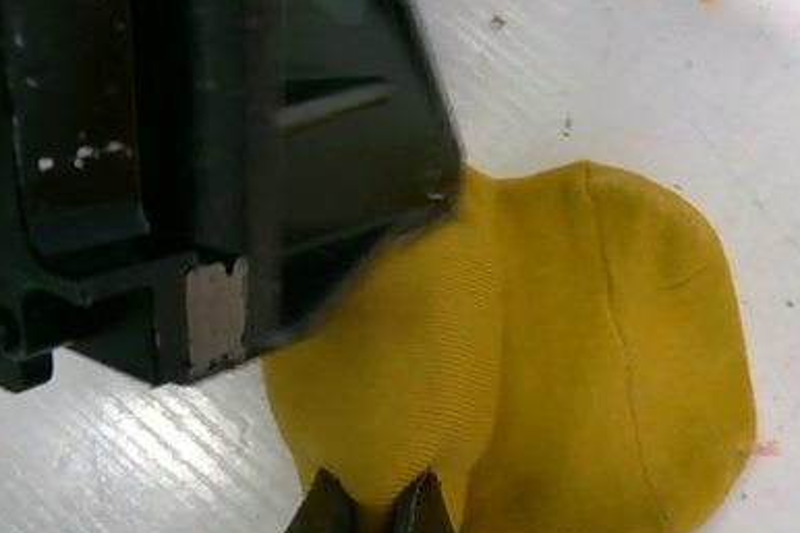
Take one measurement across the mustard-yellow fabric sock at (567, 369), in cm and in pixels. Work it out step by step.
Physical size ~ 9.0 cm
Edge pixels: (282, 433), (741, 331)
Size in pixels = sqrt((741 - 282)**2 + (433 - 331)**2) = 470 px
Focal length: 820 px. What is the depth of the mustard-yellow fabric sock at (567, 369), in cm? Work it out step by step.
Distance = focal length * physical size / size in pixels = 820 * 9.0 / 470 = 15.7 cm
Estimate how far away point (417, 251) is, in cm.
14.0
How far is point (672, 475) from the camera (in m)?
0.157
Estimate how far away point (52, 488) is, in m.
0.174
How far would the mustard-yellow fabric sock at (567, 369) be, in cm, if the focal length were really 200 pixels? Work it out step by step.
Distance = focal length * physical size / size in pixels = 200 * 9.0 / 470 = 3.8 cm
